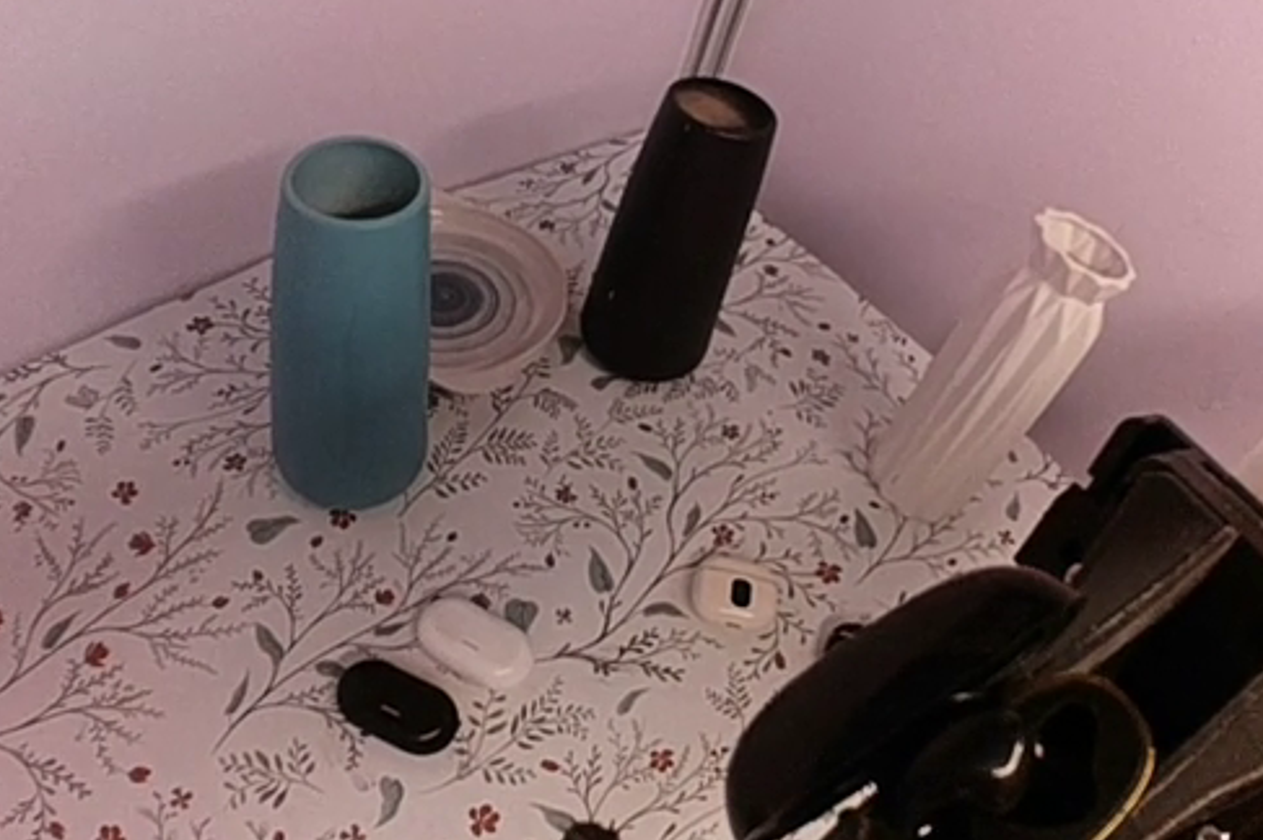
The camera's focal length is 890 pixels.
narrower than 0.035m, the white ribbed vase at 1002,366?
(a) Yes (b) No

b

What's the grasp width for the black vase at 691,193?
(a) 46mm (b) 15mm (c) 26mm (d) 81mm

d

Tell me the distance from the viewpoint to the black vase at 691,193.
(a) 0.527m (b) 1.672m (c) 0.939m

a

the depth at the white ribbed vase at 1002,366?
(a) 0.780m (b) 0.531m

b

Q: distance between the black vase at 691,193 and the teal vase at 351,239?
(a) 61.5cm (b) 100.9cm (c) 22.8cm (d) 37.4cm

c

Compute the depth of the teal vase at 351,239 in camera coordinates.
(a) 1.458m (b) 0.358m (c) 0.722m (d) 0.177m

b

